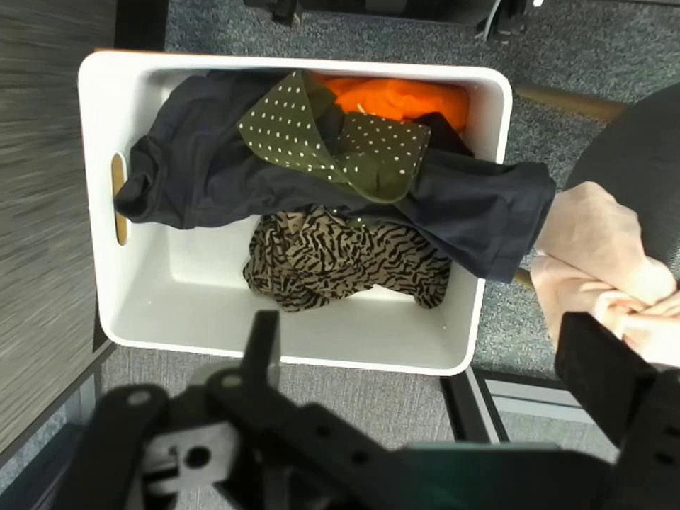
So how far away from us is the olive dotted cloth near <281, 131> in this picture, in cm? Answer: 48.6 cm.
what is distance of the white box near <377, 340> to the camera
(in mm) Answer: 573 mm.
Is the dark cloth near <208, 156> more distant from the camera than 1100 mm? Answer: No.
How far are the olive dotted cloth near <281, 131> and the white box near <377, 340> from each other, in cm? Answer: 24.6 cm.
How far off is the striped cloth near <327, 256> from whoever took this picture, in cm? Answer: 58.8 cm.
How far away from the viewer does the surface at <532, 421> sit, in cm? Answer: 133.6 cm.
